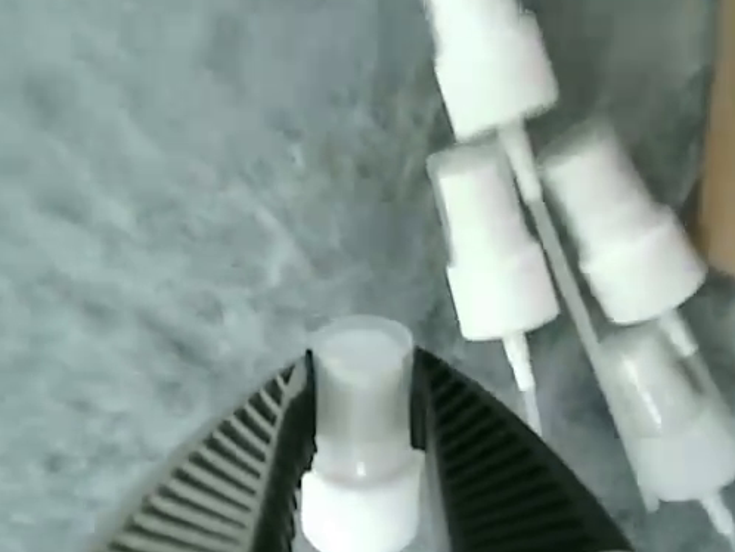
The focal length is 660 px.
the spot at (557, 543) camera distance	0.084 m
measured depth of the spot at (551, 487)	0.094 m
estimated depth of the spot at (728, 205)	0.126 m
camera depth of the spot at (580, 294)	0.149 m
depth at the spot at (422, 52)	0.139 m
the spot at (557, 543) to the spot at (580, 294) dist	0.076 m
